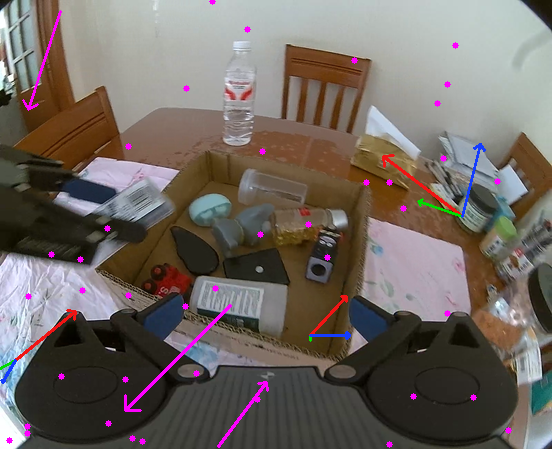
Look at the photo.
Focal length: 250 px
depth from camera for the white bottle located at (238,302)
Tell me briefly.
Looks like 21.0 centimetres.
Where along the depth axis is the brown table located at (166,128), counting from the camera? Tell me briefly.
Around 56.8 centimetres.
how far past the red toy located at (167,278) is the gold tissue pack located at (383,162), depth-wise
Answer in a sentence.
The gap is 18.7 centimetres.
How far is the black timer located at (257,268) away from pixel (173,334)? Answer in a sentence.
It comes to 12.2 centimetres.
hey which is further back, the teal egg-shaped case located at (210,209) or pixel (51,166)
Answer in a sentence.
The teal egg-shaped case located at (210,209) is further away.
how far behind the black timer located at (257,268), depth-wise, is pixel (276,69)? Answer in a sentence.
Pixel (276,69) is farther by 75.6 centimetres.
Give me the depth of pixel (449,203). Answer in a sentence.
Its depth is about 42.1 centimetres.
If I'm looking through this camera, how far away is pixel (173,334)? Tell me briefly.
25.6 centimetres.
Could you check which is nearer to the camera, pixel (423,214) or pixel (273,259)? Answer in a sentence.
Pixel (273,259) is closest.
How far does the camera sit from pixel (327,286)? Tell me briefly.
Approximately 29.0 centimetres.
